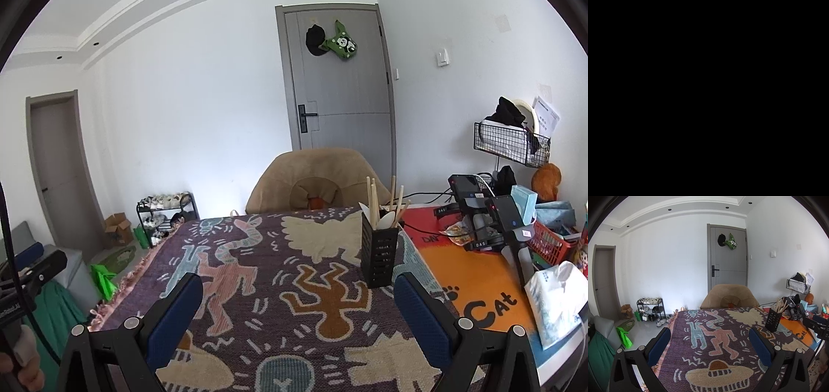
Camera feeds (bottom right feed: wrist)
1. how about the spot at pixel <739, 338>, is it farther than 0.2 meters from the camera
Yes
2. how about the spot at pixel <728, 265>, is it farther than 3 meters from the camera
No
3. how about the shoe rack at <650, 308>, is it farther than 1 meter from the camera
Yes
4. how about the spot at pixel <753, 291>, is it farther than 0.8 meters from the camera
Yes
